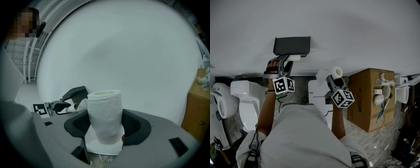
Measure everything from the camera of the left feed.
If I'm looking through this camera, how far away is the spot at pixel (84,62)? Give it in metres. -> Close to 0.273 metres.
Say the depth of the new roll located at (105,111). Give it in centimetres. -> It's 6.6 centimetres away.
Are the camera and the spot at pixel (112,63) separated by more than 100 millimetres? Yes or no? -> Yes.
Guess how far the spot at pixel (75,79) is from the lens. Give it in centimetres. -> Somewhere near 30.3 centimetres.
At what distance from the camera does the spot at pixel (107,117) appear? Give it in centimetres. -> 6.7 centimetres from the camera.
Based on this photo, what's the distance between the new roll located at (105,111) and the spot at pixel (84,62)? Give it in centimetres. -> Straight line: 29.6 centimetres.
